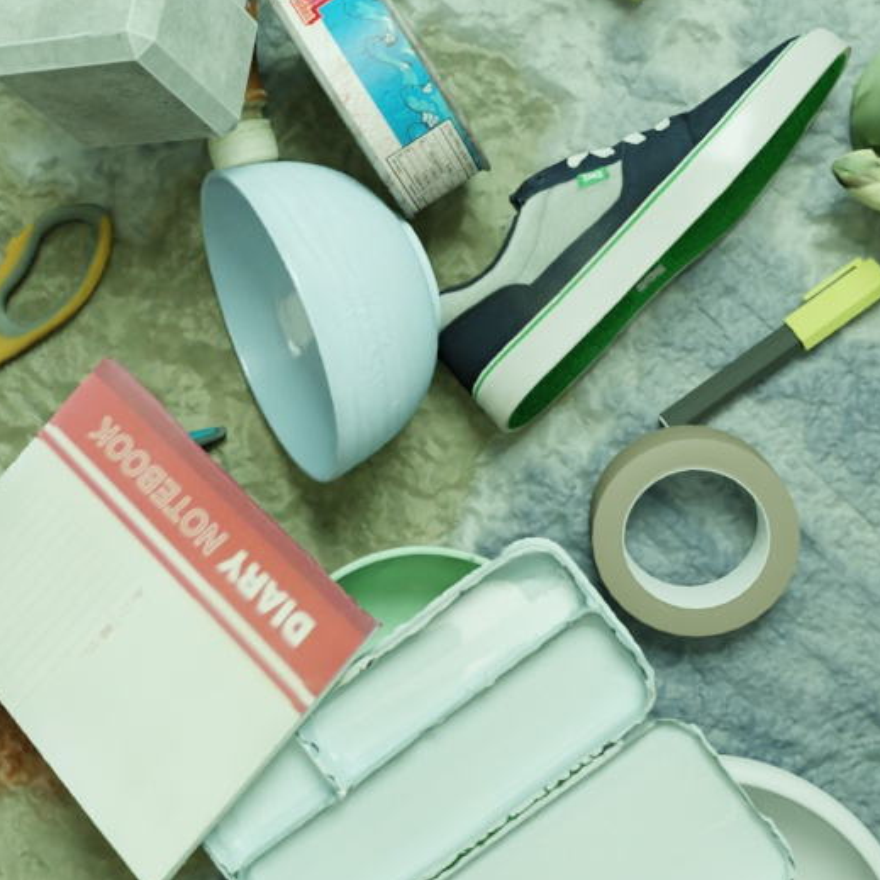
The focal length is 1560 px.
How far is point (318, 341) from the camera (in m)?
0.675
